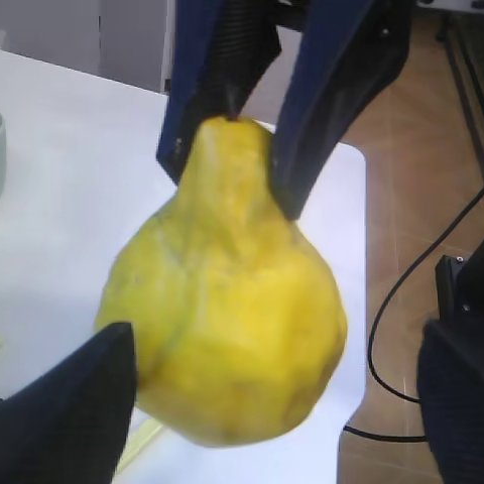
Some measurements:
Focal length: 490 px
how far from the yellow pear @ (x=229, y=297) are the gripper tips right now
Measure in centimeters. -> approx. 1.9 centimeters
